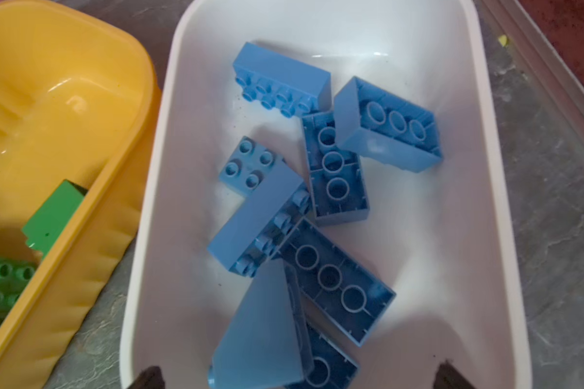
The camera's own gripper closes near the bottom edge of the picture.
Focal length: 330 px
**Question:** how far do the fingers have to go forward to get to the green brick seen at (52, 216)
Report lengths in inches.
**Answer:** 4.5 in.

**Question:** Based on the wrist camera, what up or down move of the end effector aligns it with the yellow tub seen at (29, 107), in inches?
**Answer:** 1.3 in up.

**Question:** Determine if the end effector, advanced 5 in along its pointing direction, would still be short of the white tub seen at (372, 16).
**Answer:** Yes.

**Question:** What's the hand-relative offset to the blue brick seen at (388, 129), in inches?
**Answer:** 2.1 in to the right, 1.6 in up and 4.5 in forward.

